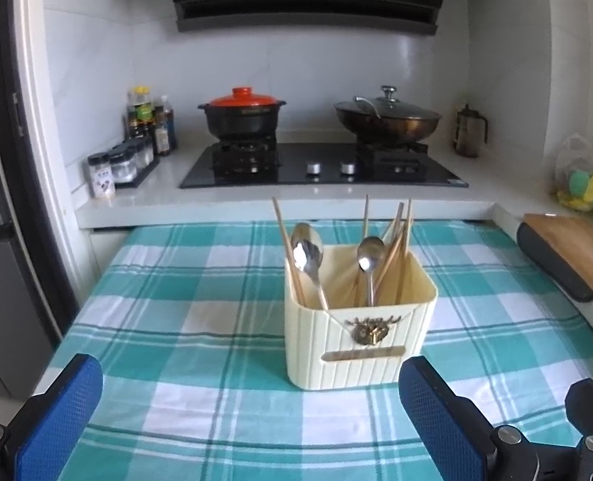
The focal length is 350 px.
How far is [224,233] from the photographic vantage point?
732 mm

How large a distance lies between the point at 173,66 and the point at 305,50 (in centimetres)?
47.1

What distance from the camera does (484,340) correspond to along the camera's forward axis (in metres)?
0.460

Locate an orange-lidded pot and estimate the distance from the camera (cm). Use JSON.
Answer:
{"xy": [240, 112], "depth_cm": 88.6}

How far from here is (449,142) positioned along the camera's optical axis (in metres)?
1.301

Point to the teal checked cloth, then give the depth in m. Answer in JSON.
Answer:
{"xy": [228, 451], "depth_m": 0.316}

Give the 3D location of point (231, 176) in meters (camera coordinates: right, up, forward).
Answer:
(-0.165, 0.165, 0.896)

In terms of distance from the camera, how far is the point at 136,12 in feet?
3.257

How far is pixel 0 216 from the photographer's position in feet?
2.146

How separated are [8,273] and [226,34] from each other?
1.037 meters

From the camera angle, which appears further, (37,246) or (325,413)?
(37,246)

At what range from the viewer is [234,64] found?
1.129 m

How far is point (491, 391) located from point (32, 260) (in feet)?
3.194

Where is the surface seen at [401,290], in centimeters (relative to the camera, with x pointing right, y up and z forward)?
(13.3, -6.1, 42.9)

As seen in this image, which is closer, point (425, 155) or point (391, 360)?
point (391, 360)

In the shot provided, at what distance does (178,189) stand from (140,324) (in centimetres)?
42.5

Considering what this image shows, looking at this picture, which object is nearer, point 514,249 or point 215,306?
point 215,306

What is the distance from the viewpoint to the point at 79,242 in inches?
29.23

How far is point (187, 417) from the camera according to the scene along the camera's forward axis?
1.146ft

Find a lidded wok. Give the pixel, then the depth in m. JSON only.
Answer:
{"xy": [386, 115], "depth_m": 0.865}

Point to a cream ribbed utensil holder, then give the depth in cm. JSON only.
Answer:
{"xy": [358, 336], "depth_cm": 35.2}
